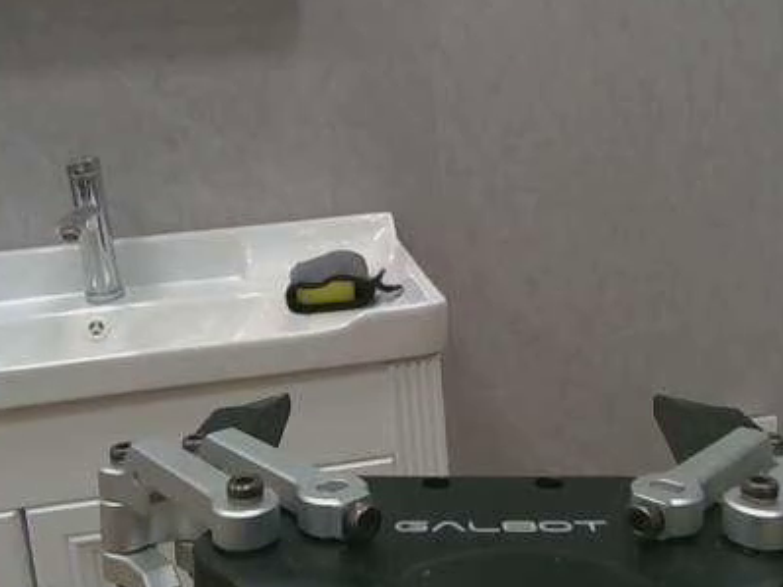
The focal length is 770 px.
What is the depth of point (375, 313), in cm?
70.3
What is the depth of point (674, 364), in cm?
127.7
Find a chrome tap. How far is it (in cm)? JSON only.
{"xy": [85, 228], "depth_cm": 99.8}
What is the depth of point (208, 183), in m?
1.106
